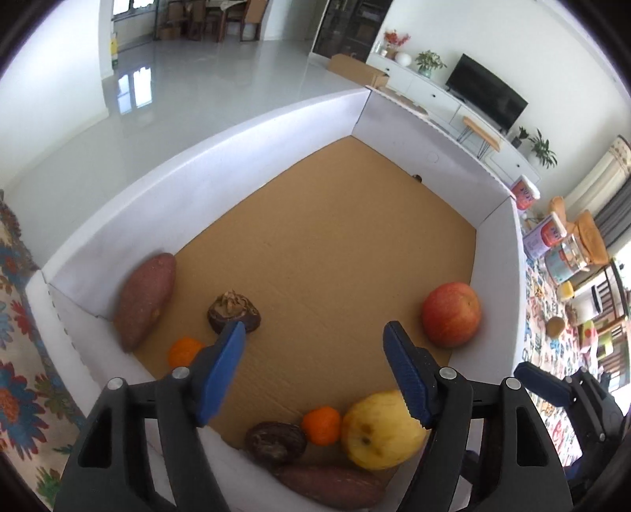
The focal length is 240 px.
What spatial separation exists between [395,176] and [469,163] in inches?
4.90

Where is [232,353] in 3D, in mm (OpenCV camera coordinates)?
(-33, 39, 92)

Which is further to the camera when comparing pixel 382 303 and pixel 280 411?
pixel 382 303

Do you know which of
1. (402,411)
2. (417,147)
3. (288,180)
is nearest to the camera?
(402,411)

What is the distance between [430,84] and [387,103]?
2491 millimetres

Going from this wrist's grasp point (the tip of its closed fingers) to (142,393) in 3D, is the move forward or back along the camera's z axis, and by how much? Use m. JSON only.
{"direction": "back", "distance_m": 0.070}

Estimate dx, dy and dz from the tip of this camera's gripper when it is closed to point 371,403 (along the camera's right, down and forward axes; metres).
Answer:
(0.041, 0.065, 0.014)

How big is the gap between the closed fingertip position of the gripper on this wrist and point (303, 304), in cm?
8.3

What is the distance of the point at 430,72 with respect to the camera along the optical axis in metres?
1.806

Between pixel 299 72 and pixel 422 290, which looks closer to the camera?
pixel 422 290

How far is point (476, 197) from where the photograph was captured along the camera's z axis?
1.054ft

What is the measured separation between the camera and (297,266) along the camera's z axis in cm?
23.0

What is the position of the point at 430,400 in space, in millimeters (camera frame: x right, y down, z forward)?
(37, 44, 60)

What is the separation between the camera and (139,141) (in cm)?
97.7

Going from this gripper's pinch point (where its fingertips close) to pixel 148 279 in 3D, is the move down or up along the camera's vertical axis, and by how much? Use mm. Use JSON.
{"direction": "up", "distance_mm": 21}

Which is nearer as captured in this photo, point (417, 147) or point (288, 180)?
point (288, 180)

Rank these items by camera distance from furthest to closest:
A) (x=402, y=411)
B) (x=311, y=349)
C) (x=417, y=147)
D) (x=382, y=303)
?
(x=417, y=147) > (x=382, y=303) > (x=311, y=349) > (x=402, y=411)

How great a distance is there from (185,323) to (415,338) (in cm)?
21.6

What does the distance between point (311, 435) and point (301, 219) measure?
207 mm

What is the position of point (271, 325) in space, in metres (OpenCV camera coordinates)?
(-0.033, 0.054, 0.196)

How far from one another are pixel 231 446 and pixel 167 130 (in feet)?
4.902

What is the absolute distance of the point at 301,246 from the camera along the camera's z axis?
0.242 m

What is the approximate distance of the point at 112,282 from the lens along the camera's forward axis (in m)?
0.137

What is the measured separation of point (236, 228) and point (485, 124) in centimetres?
275.1

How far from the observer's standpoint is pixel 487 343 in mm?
178

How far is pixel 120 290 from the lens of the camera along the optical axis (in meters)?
0.149

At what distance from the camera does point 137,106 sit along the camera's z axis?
113.0 cm
